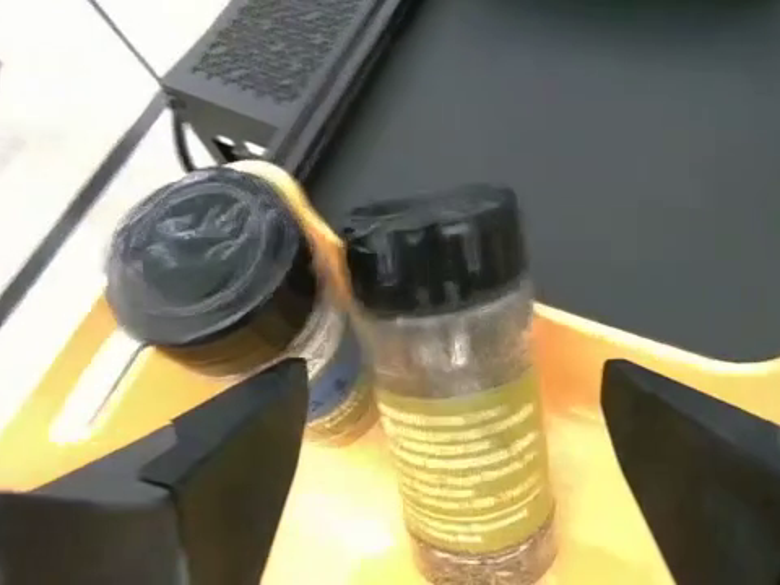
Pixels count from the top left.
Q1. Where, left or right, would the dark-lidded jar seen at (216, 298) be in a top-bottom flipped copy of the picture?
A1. left

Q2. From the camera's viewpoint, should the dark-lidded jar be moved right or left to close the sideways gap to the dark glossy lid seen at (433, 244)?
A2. right

